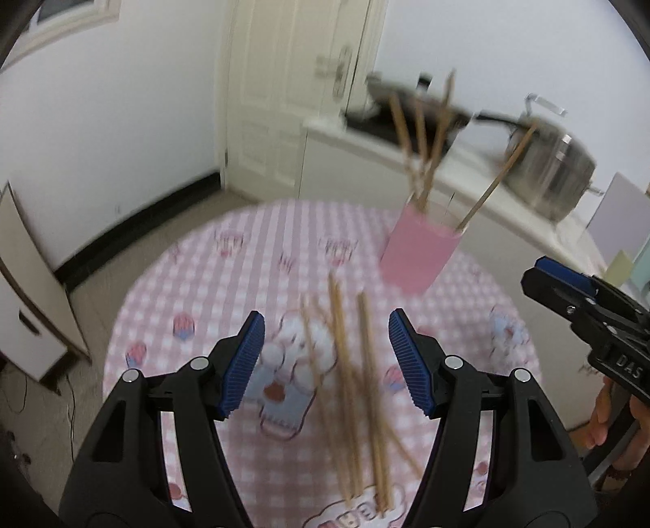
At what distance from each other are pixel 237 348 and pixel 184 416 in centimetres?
3.8

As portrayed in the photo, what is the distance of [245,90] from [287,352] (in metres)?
1.426

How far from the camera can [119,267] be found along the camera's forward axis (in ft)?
3.361

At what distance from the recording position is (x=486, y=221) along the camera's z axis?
1.489 feet

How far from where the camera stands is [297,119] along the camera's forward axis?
111.6cm

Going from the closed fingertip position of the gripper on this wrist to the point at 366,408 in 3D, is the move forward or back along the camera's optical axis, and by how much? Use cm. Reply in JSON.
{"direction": "forward", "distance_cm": 7.1}

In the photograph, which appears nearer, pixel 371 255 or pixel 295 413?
pixel 295 413

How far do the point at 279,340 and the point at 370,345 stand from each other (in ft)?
0.312

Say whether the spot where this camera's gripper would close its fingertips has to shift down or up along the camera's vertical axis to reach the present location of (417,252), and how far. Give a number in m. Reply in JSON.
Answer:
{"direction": "up", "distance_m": 0.033}

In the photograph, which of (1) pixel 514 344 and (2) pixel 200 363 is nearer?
(2) pixel 200 363

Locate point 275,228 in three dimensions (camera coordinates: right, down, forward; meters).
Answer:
(-0.077, -0.034, 0.368)

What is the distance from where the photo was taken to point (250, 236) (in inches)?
13.62

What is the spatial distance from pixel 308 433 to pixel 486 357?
0.233m

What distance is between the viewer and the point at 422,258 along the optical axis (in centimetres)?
27.3

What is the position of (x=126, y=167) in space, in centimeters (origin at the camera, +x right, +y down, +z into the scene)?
(-110.5, -46.3, 100.1)

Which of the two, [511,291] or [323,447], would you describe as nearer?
[323,447]

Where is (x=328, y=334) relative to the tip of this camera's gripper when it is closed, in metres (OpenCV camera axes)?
(0.001, 0.053, 0.127)

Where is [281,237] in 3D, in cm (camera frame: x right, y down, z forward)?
(-6.4, -1.9, 35.5)

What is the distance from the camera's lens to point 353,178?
0.579 m

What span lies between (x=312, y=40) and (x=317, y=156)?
739 millimetres

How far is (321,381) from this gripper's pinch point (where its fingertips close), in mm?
126

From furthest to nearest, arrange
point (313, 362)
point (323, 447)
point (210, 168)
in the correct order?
point (210, 168)
point (313, 362)
point (323, 447)

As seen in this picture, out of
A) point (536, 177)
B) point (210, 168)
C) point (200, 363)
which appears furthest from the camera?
point (210, 168)

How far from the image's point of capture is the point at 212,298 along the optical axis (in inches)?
10.35

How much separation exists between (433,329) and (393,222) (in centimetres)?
21.0

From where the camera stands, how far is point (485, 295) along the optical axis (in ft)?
1.093

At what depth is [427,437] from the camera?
0.180 metres
